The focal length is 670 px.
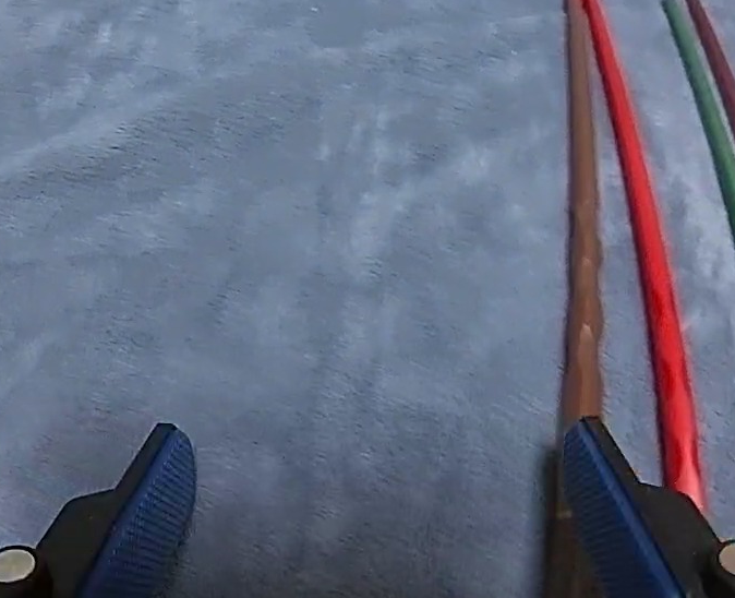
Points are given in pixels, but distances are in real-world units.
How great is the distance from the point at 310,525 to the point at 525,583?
0.043 m

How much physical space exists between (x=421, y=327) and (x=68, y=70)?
0.135m

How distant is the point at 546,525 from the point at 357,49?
143 millimetres

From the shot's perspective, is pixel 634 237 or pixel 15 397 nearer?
pixel 15 397

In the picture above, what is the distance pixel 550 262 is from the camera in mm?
156

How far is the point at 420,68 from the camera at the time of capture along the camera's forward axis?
189mm

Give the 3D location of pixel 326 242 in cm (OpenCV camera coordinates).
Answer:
(-1.0, -1.3, 15.6)

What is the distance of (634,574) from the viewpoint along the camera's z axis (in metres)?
0.082

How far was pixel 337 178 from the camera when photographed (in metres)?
0.166

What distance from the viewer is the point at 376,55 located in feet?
0.626

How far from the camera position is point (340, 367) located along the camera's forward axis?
14.1cm

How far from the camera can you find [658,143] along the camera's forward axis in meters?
0.180

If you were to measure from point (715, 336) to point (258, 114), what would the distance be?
132 millimetres

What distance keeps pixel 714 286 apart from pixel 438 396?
0.262 ft

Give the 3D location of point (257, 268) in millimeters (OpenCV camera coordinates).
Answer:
(-25, -7, 152)

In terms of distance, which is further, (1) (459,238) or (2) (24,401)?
(1) (459,238)

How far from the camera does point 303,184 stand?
0.540 feet

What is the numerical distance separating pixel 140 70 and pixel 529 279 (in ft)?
0.418

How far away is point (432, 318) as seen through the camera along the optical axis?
0.148 metres

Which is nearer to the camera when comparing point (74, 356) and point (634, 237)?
point (74, 356)

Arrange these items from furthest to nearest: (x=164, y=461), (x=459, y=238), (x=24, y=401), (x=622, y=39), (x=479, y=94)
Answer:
1. (x=622, y=39)
2. (x=479, y=94)
3. (x=459, y=238)
4. (x=24, y=401)
5. (x=164, y=461)

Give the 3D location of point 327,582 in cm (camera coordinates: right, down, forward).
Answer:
(-0.7, 5.3, 11.8)

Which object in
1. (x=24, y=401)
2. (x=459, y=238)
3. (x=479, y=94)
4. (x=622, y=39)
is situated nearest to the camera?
(x=24, y=401)
